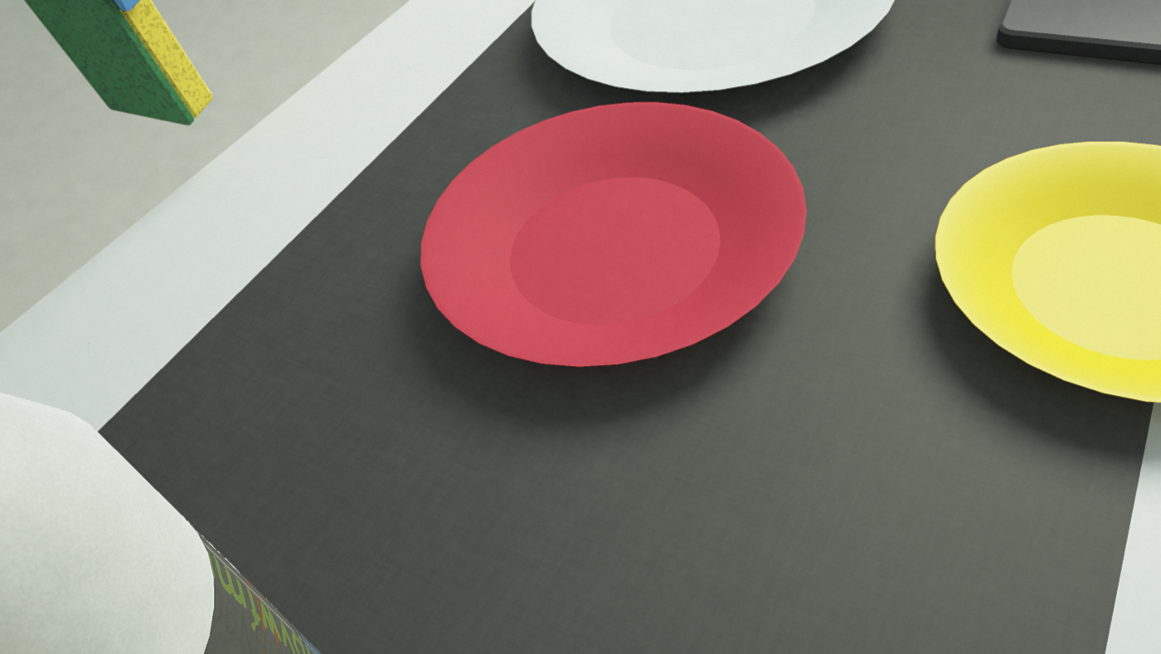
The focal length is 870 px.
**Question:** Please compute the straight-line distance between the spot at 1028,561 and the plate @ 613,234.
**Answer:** 24.1 cm

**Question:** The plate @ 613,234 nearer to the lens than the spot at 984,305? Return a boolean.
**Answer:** False

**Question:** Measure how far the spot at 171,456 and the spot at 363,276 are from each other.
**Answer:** 13.1 cm

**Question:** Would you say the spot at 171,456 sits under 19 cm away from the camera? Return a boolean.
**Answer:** False

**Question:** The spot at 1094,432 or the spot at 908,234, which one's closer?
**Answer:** The spot at 1094,432

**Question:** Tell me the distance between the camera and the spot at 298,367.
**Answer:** 43.1 cm

